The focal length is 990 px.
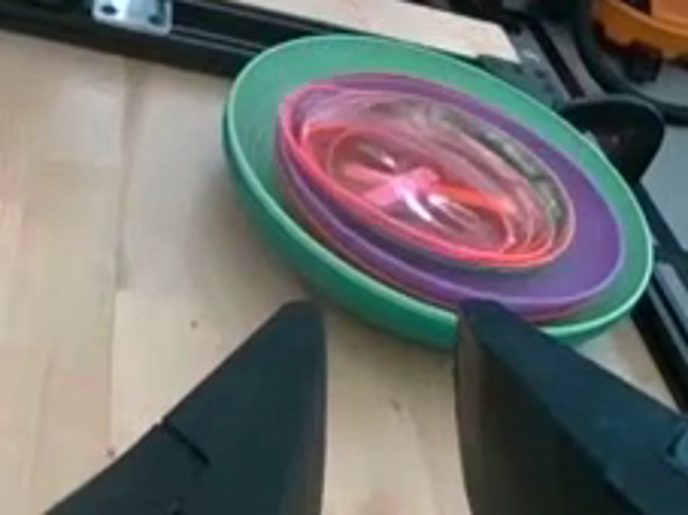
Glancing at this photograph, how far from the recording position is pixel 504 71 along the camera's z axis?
734 millimetres

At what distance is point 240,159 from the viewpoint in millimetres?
485

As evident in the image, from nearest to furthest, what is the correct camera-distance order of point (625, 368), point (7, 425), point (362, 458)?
point (7, 425) → point (362, 458) → point (625, 368)

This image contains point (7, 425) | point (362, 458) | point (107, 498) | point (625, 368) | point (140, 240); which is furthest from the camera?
point (625, 368)

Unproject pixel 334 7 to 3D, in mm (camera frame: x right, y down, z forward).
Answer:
(-7, -197, 756)

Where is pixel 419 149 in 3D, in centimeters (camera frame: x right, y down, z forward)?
(4.3, -6.2, 55.5)

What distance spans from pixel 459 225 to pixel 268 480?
450 millimetres

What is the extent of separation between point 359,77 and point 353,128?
0.06 meters

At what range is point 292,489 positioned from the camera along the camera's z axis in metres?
0.07

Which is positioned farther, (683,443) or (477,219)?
(477,219)

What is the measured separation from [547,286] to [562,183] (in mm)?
97

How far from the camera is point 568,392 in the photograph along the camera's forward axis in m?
0.08

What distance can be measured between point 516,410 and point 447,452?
1.240ft

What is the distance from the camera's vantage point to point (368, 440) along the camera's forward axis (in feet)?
1.45

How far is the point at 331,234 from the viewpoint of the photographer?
1.551 ft

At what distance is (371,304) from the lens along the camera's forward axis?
0.47 meters

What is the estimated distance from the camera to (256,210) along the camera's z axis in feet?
1.58

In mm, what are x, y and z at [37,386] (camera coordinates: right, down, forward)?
(-126, 52, 400)

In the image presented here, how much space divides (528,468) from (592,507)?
1.3 cm

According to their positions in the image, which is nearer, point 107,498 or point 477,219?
point 107,498

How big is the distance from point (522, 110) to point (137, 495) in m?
0.60

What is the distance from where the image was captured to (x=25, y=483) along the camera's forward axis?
0.37 metres

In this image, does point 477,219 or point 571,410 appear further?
point 477,219
